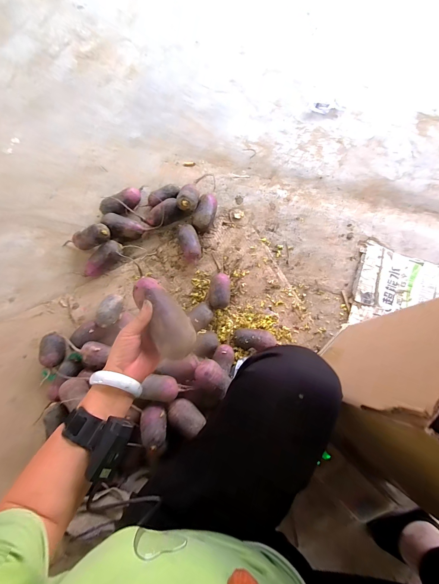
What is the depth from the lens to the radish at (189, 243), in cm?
79.2
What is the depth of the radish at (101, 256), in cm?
79.7
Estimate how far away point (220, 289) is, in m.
0.724
